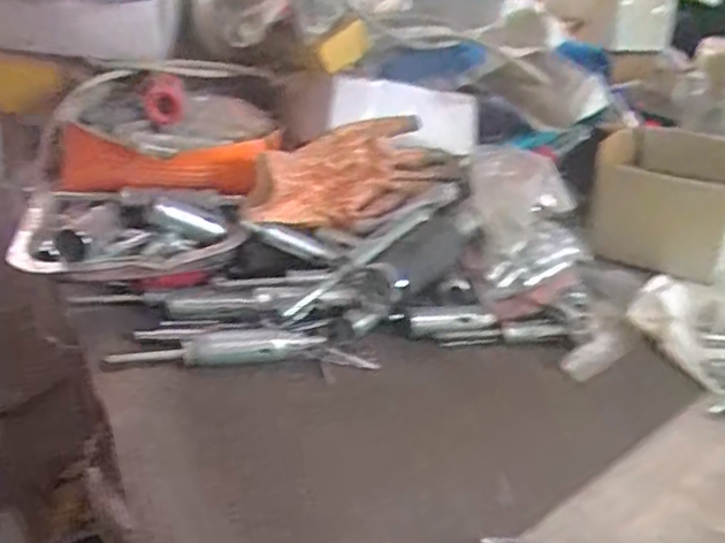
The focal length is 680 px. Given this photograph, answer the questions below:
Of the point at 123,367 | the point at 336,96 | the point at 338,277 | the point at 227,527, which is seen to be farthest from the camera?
the point at 336,96

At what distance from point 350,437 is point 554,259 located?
0.244 m

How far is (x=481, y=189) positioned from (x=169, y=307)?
11.53 inches

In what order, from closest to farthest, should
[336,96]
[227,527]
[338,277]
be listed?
1. [227,527]
2. [338,277]
3. [336,96]

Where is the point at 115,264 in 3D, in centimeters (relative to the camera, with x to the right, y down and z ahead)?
(-19.3, -0.6, 53.3)

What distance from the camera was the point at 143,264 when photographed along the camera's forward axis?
0.541 meters

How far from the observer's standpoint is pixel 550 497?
0.415 meters

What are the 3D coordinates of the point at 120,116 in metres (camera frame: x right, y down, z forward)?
(-0.233, -0.149, 0.655)

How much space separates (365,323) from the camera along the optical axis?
549 millimetres

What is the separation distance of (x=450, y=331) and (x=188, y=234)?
23.0 cm

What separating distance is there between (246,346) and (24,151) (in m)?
0.413

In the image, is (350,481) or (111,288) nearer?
(350,481)

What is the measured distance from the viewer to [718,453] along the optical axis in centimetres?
46.3

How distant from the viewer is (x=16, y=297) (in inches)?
40.20

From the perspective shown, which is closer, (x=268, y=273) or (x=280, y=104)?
(x=268, y=273)

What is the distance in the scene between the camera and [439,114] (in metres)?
0.712

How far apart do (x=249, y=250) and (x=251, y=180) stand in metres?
0.062

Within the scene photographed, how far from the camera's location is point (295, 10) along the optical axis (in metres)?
0.617

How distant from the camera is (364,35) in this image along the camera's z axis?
66.2 centimetres

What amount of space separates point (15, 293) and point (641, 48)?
1013 mm

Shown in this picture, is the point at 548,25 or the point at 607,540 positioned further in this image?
the point at 548,25

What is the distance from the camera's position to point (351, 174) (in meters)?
0.620

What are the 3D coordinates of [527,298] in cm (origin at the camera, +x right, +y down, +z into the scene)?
(14.0, 2.3, 57.6)
